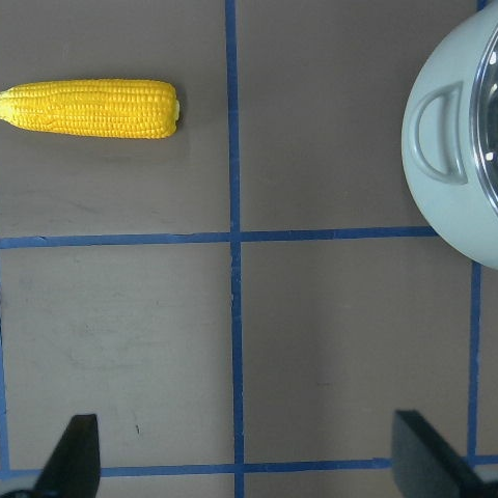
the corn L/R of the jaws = left
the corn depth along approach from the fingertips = 277 mm
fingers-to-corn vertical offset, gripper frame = up 154 mm
